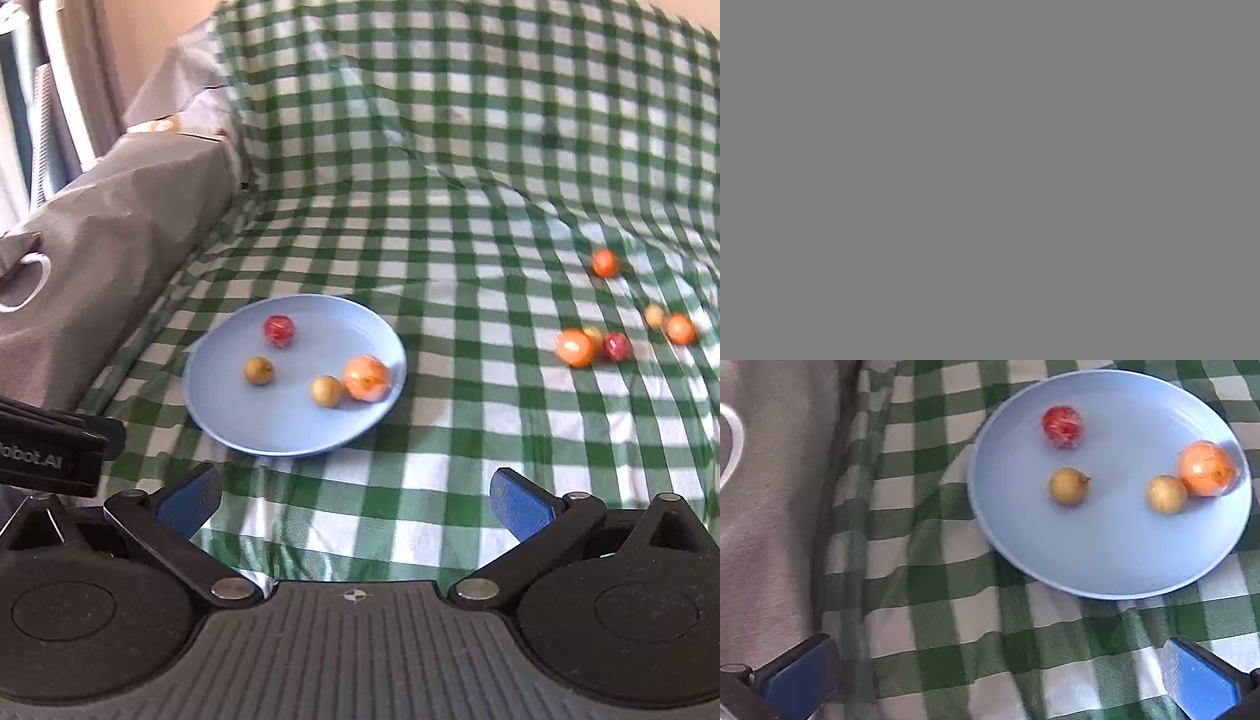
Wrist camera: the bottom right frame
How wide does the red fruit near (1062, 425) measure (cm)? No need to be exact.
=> 3 centimeters
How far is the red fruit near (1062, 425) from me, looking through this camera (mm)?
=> 361 millimeters
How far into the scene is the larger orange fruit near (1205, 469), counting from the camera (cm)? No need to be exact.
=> 32 centimeters
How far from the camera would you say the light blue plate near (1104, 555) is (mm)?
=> 324 millimeters
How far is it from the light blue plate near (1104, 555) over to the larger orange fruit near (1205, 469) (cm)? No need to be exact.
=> 9 centimeters
